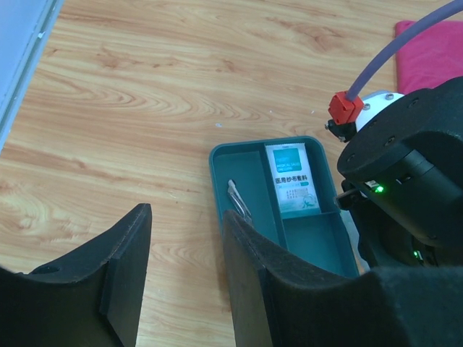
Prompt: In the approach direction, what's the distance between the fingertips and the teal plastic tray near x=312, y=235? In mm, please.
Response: 123 mm

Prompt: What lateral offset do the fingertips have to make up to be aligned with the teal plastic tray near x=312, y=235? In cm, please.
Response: 16.2 cm to the right

